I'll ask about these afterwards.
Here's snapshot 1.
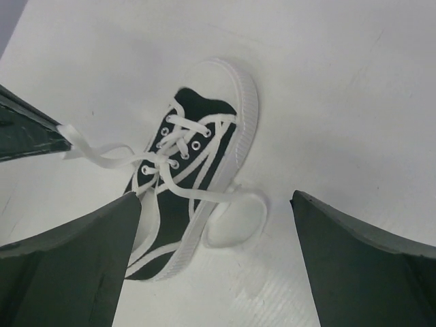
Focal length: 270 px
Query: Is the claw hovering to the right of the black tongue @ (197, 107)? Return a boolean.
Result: true
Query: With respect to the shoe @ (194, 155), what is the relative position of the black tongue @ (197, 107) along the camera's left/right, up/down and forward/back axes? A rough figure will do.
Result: right: 0 centimetres, up: 5 centimetres and forward: 1 centimetre
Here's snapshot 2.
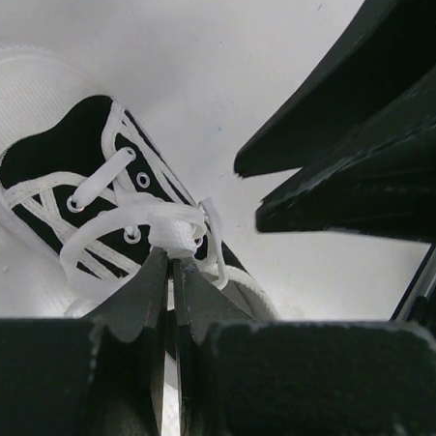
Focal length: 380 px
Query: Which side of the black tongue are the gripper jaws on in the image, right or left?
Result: right
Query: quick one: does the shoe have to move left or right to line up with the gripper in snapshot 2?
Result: right
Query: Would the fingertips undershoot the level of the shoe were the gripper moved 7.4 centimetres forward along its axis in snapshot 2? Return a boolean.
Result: false
